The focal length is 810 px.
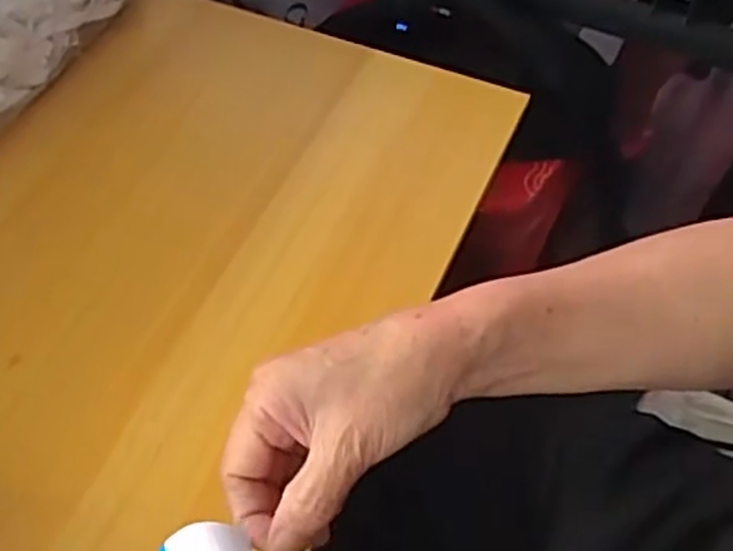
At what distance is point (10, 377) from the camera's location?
1.482 feet

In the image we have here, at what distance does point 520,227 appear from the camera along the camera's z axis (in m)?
0.708

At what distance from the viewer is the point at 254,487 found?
34.2 centimetres

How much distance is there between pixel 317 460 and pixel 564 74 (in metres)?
0.539

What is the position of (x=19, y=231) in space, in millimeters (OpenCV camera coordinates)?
(-225, -29, 498)

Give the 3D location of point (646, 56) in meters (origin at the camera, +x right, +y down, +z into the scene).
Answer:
(0.244, -0.196, 0.756)

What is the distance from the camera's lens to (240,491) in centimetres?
34.0

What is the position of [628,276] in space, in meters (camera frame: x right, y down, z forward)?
(0.119, -0.001, 0.400)

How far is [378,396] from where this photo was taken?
332mm

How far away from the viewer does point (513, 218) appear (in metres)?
0.696

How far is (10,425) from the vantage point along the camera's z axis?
0.436m

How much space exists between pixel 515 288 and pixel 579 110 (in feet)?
1.493

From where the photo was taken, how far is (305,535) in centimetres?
32.4

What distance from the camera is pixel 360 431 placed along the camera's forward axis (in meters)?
0.329
